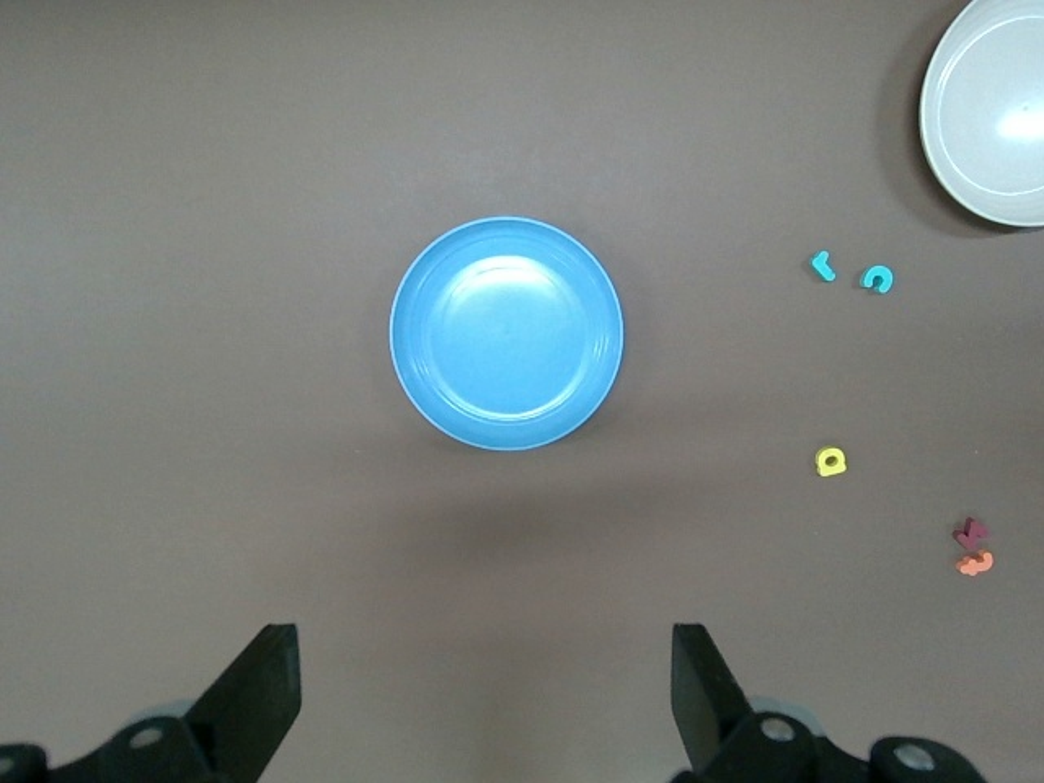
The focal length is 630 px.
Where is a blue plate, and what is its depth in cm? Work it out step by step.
Location: (506, 310)
Endpoints: (390, 333), (622, 333)
Apparent span = 622 - 390 = 232 px
True span: about 19.9 cm
Distance = focal length * true span / apparent span = 630 * 19.9 / 232 = 54.0 cm
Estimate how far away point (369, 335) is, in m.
0.56
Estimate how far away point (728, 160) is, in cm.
53.4
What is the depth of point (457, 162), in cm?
53.5
